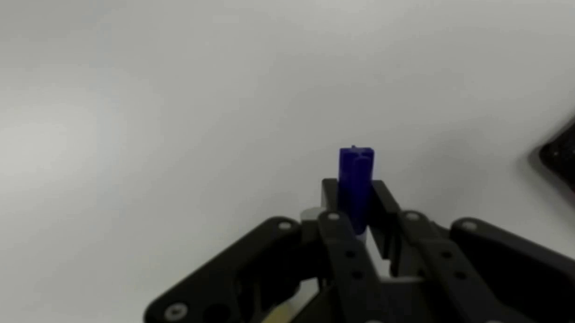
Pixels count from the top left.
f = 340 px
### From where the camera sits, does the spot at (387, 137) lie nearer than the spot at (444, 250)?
no

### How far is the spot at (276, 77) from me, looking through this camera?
235 mm

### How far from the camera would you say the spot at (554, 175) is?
229 mm

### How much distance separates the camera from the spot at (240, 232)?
259 mm

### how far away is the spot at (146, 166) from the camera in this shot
256 mm

